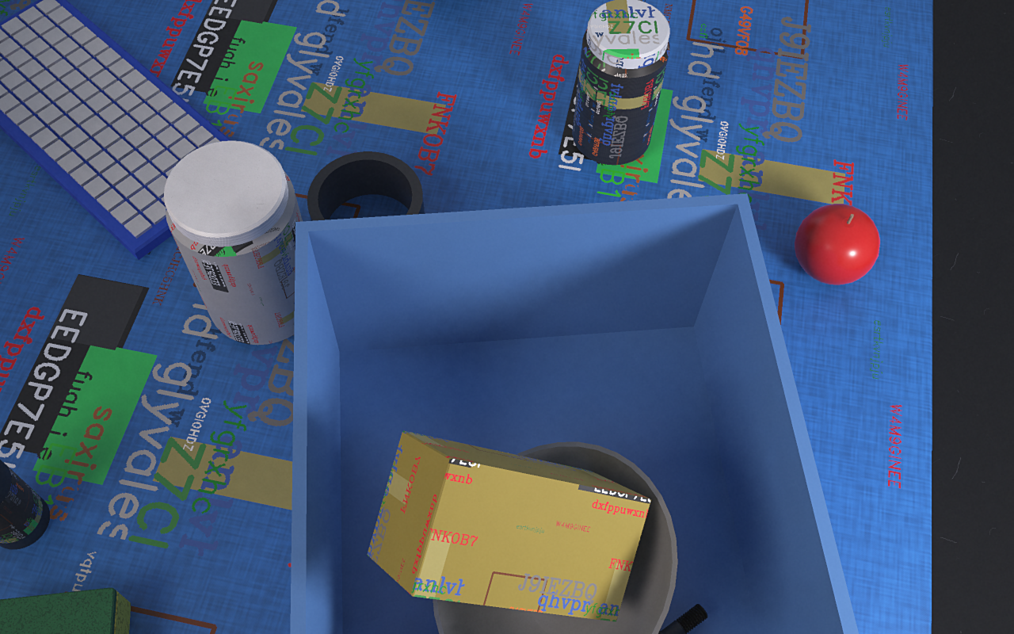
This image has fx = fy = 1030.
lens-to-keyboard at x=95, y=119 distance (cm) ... 91.0
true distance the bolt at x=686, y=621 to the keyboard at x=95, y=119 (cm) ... 65.0
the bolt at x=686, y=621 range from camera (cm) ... 70.2
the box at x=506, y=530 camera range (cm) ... 54.2
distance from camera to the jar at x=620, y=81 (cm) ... 81.8
